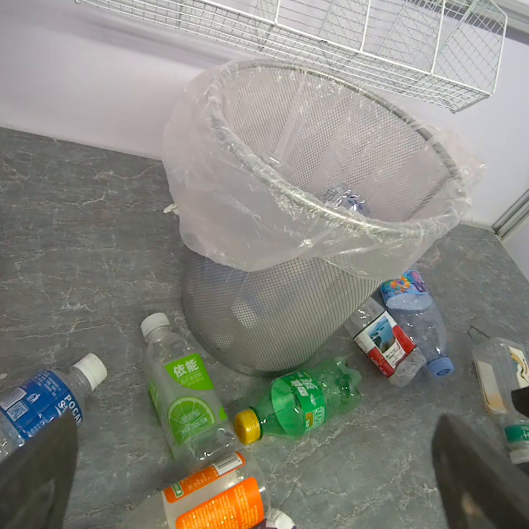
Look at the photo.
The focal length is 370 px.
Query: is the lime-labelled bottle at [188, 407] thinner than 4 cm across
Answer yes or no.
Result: no
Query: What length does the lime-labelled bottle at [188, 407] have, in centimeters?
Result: close to 16 cm
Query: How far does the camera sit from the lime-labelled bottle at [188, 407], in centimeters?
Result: It's about 37 cm away.
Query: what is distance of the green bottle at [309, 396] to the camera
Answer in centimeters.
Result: 41 cm from the camera.
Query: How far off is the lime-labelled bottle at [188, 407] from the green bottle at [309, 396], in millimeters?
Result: 135 mm
